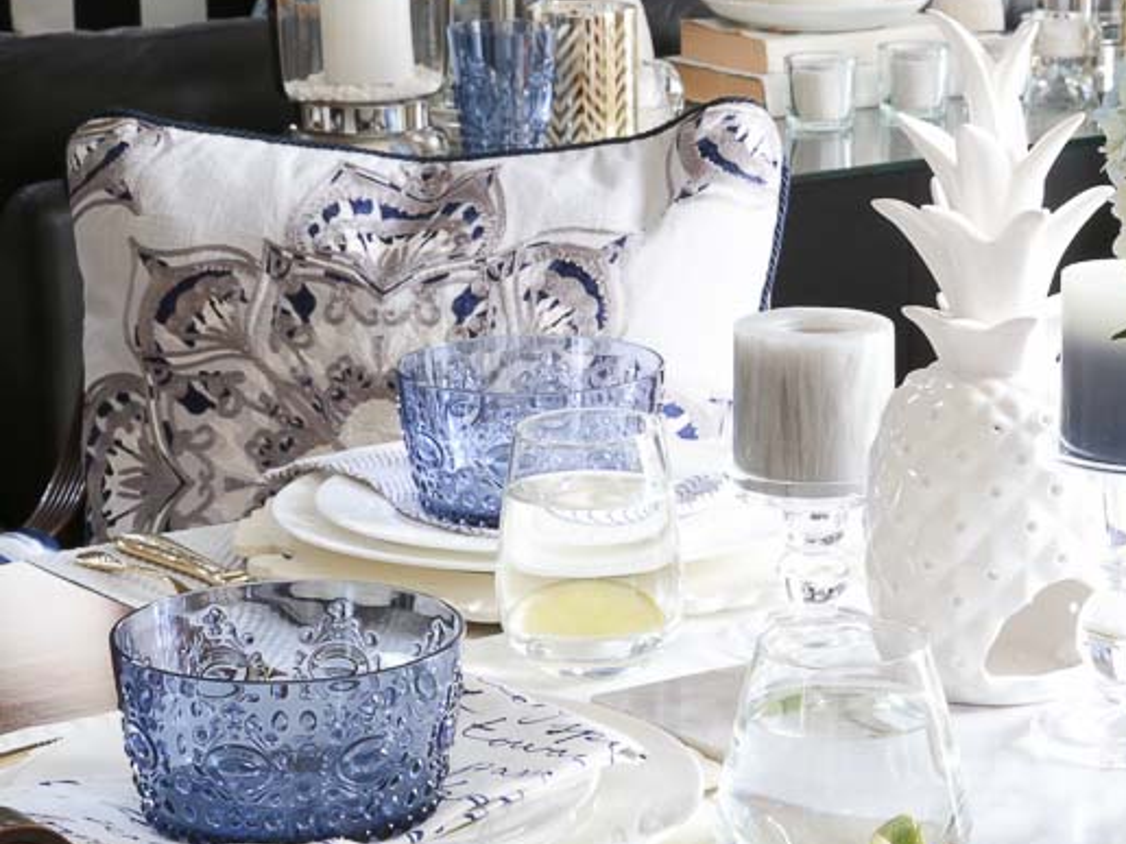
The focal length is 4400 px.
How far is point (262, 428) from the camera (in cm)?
264.2
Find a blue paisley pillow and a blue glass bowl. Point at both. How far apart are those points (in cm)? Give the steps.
Blue paisley pillow: at (372, 280), depth ≈ 265.1 cm
Blue glass bowl: at (286, 709), depth ≈ 179.6 cm
Offset in the image plane ≈ 20.6 cm
Depth offset = 265.1 − 179.6 = 85.5 cm
Total distance = √(offset in the image plane² + depth offset²) = √(20.6² + 85.5²) = 87.9 cm
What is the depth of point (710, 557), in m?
2.198
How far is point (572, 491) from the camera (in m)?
2.021
